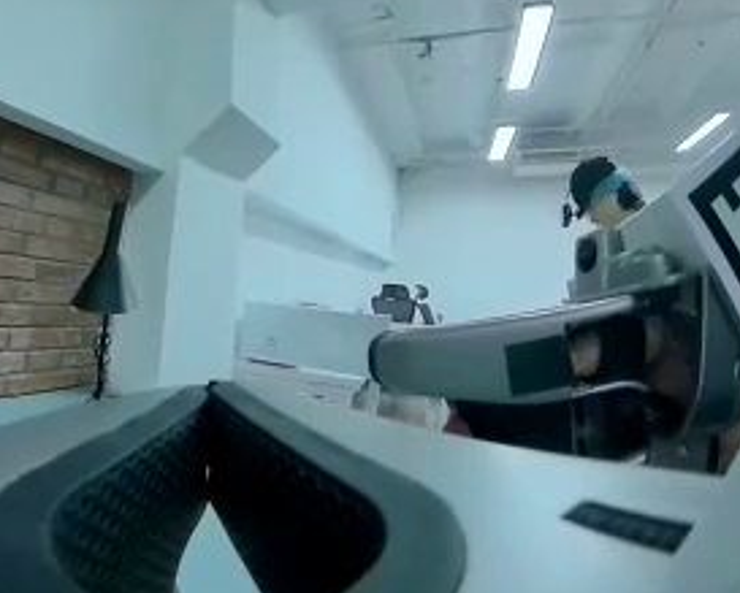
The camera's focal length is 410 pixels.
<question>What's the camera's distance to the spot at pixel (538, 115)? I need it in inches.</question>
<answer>190.7 in</answer>
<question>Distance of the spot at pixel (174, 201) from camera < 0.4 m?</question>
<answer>no</answer>
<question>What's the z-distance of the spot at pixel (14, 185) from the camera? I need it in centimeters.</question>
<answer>65.6 cm</answer>
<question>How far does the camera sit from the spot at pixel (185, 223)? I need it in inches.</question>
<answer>42.2 in</answer>
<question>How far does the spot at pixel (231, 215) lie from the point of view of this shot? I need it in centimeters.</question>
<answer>132.5 cm</answer>
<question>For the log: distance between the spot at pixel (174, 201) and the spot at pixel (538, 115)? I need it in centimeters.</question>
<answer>500.5 cm</answer>
